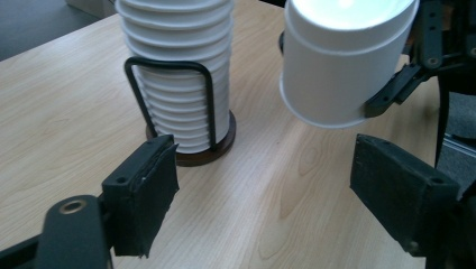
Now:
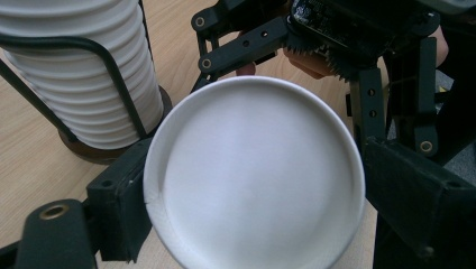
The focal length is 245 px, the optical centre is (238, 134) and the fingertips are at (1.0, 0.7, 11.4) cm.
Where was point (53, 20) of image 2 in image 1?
[180, 50]
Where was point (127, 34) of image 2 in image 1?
[222, 61]
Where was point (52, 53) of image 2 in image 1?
[171, 72]
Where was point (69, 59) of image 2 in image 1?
[180, 77]
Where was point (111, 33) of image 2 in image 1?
[213, 60]
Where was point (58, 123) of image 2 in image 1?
[151, 127]
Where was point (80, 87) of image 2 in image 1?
[180, 99]
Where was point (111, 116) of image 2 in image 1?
[195, 124]
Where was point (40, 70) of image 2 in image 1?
[157, 83]
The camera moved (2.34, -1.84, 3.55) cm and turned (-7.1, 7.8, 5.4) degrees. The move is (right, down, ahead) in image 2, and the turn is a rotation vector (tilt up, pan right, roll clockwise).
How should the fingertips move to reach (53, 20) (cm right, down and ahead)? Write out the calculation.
Same point in image 1: (180, 50)
Lens distortion: small
With the camera's turn undone = (180, 50) rotated by (7.1, -7.8, -5.4) degrees = (129, 18)
Shift in x = 129 − 53 = 76 px
Pixels from centre = 129 − 238 = -109 px
Depth = (focal length × move right − pixels from centre × move ahead) ÷ shift = (245 × 2.34 − (-109) × 3.55) ÷ 76 = (573.3 − (-386.95)) ÷ 76 = 960.25 ÷ 76 = 12.6 cm
Right of the camera ≈ -9.6 cm
Down from the camera ≈ -6.0 cm
Offset = (right, down, depth) − fingertips = (-9.6, -6.0, 12.6) − (1.0, 0.7, 11.4) = (-10.6, -6.7, 1.2) cm
Between the fingers? no
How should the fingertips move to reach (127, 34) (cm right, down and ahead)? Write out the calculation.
Same point in image 1: (222, 61)
Lens distortion: small
With the camera's turn undone = (222, 61) rotated by (7.1, -7.8, -5.4) degrees = (178, 28)
Shift in x = 178 − 127 = 51 px
Pixels from centre = 178 − 238 = -60 px
Depth = (focal length × move right − pixels from centre × move ahead) ÷ shift = (245 × 2.34 − (-60) × 3.55) ÷ 51 = (573.3 − (-213)) ÷ 51 = 786.3 ÷ 51 = 15.4 cm
Right of the camera = (x − centre x) × depth ÷ focal length = (127 − 238) × 15.4 ÷ 245 = -7.0 cm
Down from the camera = (y − centre y) × depth ÷ focal length = (34 − 134) × 15.4 ÷ 245 = -6.3 cm
Offset = (right, down, depth) − fingertips = (-7.0, -6.3, 15.4) − (1.0, 0.7, 11.4) = (-8.0, -7.0, 4.0) cm
Between the fingers? no
